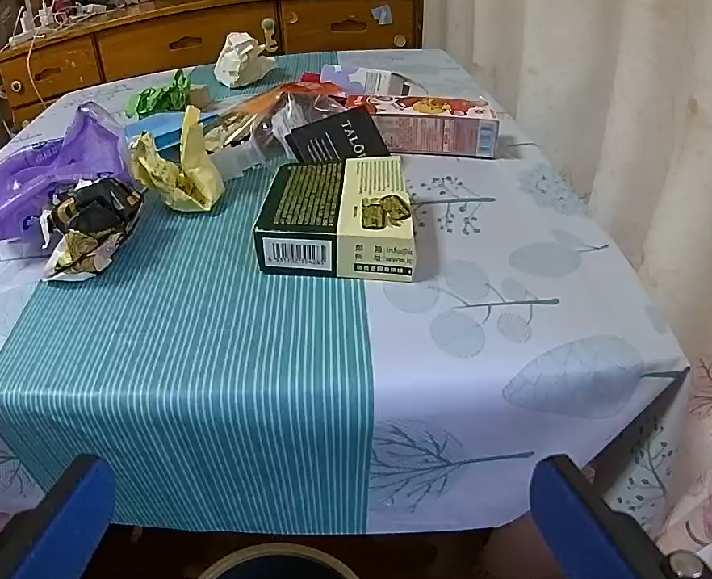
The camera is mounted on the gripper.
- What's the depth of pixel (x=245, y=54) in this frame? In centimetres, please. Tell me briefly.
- Roughly 55.4 centimetres.
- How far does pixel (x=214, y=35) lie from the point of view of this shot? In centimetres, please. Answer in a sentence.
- It's roughly 105.2 centimetres from the lens.
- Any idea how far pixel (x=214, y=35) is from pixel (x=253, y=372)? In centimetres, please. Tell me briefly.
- Estimated: 108.2 centimetres.
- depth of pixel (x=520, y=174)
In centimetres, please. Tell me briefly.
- 39.2 centimetres, roughly.
